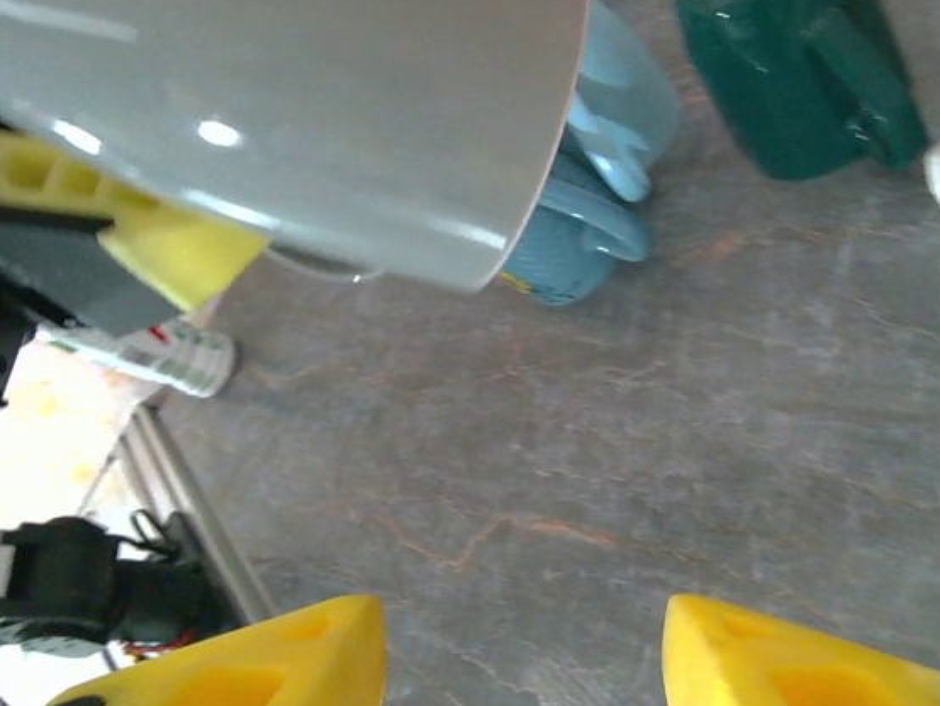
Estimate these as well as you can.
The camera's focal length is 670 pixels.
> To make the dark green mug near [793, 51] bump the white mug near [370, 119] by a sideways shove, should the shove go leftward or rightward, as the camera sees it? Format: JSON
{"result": "leftward"}
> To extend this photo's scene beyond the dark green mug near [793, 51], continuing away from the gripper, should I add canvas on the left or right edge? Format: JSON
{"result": "right"}
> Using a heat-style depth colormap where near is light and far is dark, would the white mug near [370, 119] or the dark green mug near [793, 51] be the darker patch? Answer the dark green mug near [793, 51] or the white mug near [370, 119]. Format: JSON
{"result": "the dark green mug"}
